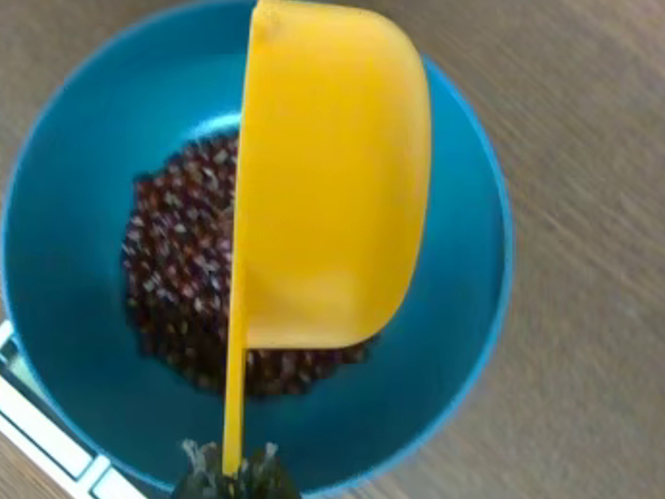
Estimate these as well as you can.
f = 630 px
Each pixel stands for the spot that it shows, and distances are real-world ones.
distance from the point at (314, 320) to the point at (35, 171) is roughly 14.8 centimetres
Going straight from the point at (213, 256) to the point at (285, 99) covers 16.8 centimetres.
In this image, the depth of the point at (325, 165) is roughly 10.0 centimetres.
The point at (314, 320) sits 10.6 centimetres from the camera.
